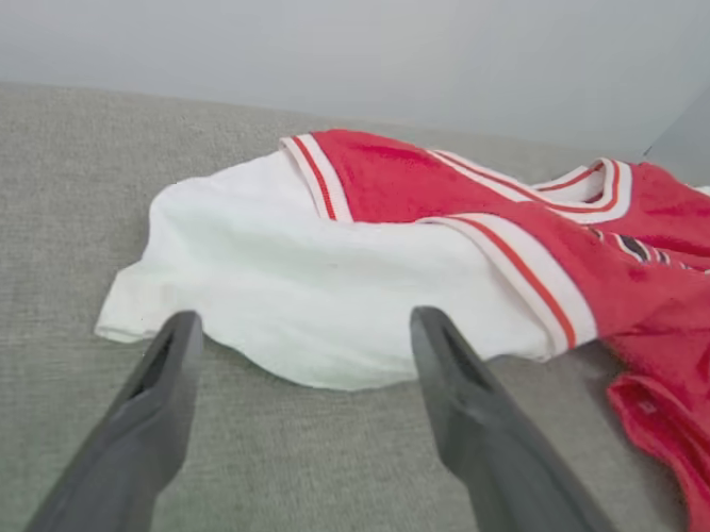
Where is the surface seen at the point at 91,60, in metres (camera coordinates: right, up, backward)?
(-0.204, 0.159, -0.385)

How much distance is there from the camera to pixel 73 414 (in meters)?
0.162

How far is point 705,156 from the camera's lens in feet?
2.144

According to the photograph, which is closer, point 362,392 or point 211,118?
point 362,392

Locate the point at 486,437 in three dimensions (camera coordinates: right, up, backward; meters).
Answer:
(0.019, -0.025, -0.078)

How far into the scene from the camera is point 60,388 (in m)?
0.166

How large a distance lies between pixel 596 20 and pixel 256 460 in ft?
1.542

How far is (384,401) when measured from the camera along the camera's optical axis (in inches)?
7.77

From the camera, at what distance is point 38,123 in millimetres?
257

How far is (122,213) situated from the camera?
8.89 inches

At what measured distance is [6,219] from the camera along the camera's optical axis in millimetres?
207

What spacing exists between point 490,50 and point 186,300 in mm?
385

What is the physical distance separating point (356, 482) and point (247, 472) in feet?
0.116

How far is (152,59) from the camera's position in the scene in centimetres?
39.7

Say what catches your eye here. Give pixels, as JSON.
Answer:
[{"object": "white sleeve", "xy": [292, 270]}]

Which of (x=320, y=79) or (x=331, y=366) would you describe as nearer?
(x=331, y=366)

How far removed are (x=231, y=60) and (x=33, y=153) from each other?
21.5 centimetres

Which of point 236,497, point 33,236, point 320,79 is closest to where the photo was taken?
point 236,497
